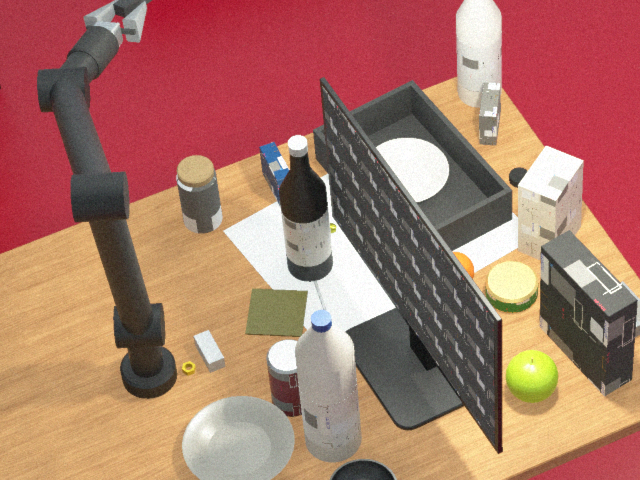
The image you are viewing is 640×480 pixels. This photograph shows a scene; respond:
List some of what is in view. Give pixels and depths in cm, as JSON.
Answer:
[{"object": "tile", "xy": [276, 312], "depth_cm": 377.4}, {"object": "box", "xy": [489, 114], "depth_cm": 392.2}]

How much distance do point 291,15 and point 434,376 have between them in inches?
66.72

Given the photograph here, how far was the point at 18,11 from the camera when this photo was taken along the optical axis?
5245mm

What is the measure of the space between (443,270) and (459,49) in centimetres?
71.0

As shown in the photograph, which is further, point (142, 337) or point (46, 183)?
point (46, 183)

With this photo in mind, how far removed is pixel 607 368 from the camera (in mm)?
3579

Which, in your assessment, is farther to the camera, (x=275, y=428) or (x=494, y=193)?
(x=494, y=193)

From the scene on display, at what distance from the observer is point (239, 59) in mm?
5108

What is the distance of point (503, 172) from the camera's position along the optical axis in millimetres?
3937

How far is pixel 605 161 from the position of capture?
4858 mm

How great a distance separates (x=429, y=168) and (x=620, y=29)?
1292 millimetres

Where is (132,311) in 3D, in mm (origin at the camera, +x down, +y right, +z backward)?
(107, -281, -3498)

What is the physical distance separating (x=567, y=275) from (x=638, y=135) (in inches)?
55.98

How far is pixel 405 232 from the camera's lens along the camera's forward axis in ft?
11.281

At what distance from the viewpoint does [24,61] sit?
5.146m

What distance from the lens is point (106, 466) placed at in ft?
11.848

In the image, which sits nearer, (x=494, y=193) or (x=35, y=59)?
(x=494, y=193)

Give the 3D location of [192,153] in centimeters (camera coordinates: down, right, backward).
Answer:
(-18.3, -27.0, -494.4)
